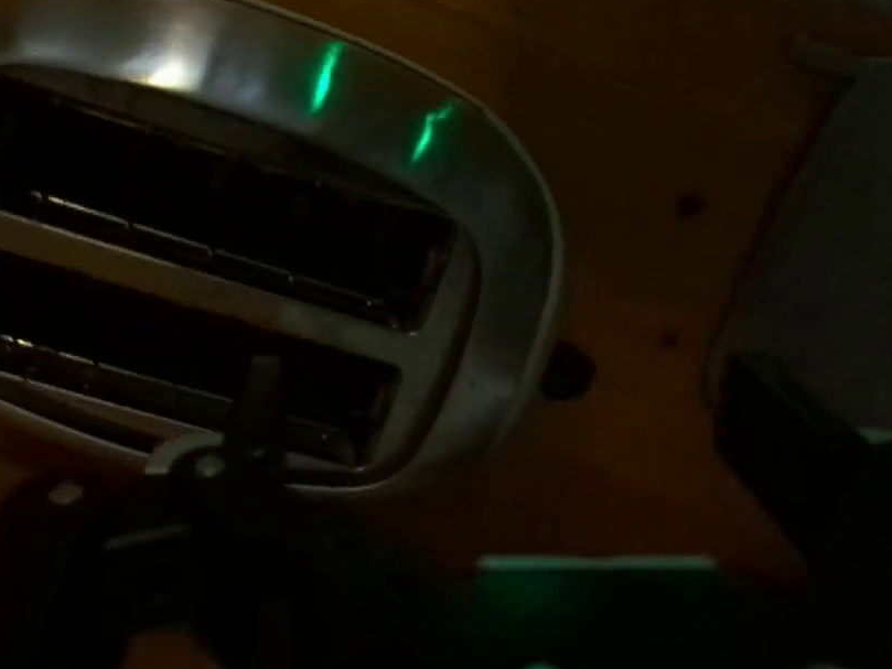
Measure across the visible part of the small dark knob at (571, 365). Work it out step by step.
True span ≈ 2.1 cm
Edge pixels: (559, 400), (579, 347)
Apparent span = sqrt((579 - 559)^2 + (400 - 347)^2) = 57 px
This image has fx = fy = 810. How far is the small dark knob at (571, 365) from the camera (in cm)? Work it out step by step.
Depth = focal length * true span / apparent span = 810 * 2.1 / 57 = 29.8 cm
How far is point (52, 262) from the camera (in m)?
0.246
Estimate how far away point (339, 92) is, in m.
0.226
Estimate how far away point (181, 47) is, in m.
0.218
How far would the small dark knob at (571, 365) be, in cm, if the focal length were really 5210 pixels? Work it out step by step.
Depth = focal length * true span / apparent span = 5210 * 2.1 / 57 = 191.9 cm
